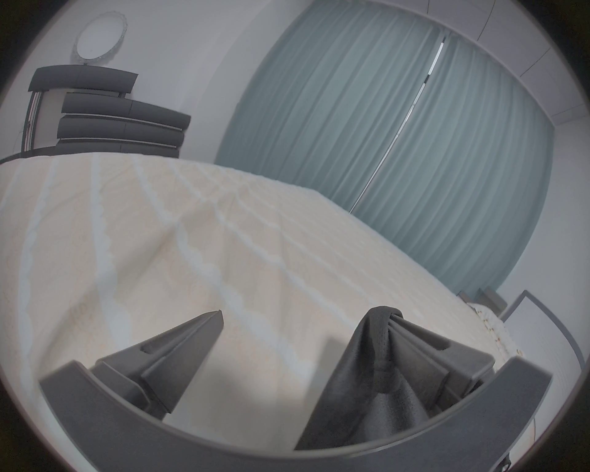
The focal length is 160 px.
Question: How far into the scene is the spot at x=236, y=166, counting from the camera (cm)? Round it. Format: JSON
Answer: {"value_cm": 164}

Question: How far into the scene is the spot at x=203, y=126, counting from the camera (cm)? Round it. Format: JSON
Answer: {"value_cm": 133}

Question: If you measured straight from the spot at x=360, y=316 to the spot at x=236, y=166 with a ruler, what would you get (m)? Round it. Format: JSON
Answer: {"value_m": 1.85}

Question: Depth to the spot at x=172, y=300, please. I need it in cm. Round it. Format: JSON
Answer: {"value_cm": 8}

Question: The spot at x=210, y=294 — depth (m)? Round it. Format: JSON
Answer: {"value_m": 0.10}

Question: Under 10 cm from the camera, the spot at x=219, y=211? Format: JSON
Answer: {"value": false}

